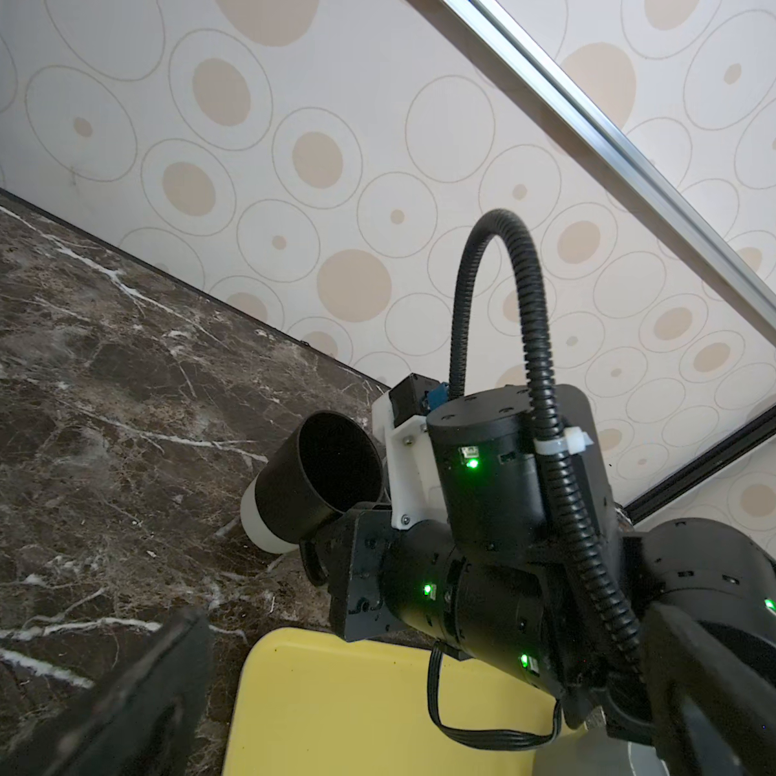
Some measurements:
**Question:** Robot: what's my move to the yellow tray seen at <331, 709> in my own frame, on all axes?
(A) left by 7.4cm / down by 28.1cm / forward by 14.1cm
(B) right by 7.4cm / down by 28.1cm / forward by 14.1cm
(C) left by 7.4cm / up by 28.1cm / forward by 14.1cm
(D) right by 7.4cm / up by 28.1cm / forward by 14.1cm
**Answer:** A

